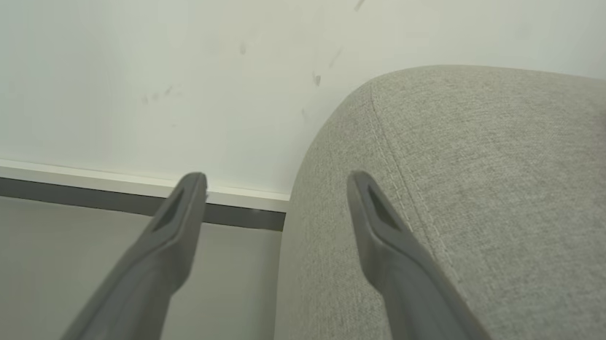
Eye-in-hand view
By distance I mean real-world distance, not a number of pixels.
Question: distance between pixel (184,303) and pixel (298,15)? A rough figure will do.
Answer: 37 centimeters

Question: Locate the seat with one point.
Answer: (479,211)

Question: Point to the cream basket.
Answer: I can't tell, because I don't see any cream basket.

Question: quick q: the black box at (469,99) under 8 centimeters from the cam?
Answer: No black box in view, so I can't say.

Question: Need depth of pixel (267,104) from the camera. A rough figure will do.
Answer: 43 centimeters

